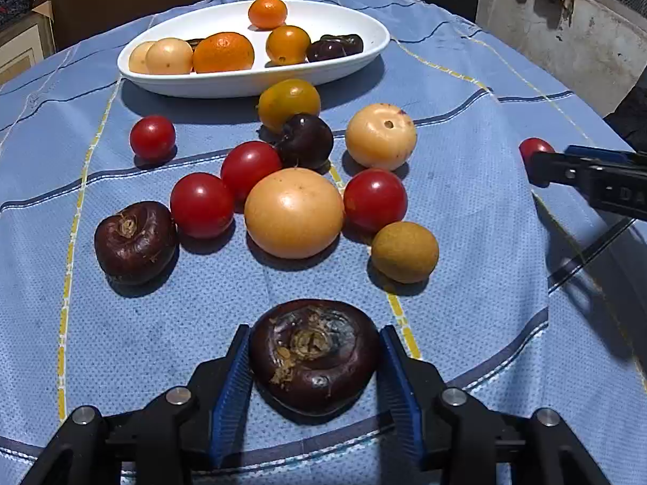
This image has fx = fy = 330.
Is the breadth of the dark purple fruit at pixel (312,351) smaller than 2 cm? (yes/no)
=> No
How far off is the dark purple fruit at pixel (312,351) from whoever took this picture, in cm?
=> Looks like 10.4 cm.
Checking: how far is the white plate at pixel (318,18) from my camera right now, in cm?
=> I'd estimate 31.4 cm.
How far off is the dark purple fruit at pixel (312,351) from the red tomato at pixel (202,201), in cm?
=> Close to 7.8 cm.
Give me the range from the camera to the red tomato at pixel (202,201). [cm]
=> Close to 13.4 cm.
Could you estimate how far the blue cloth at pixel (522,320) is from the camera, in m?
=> Maybe 0.130 m.
